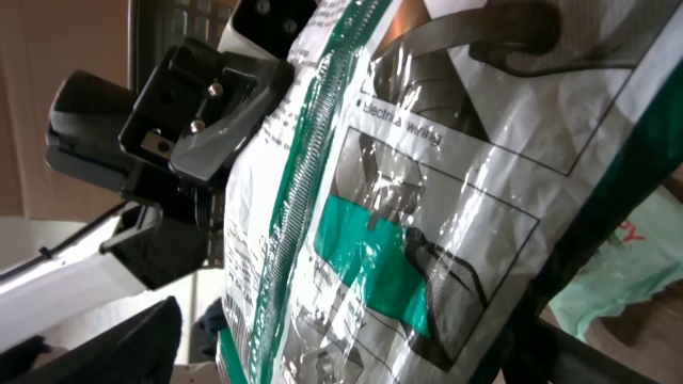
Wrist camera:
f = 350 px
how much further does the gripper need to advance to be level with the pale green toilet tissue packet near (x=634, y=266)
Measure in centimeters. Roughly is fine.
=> 6 cm.
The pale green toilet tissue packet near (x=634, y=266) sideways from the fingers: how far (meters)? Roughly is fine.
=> Right 0.14 m.
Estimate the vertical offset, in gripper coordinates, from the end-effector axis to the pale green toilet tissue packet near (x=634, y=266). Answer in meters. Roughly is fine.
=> Down 0.03 m.
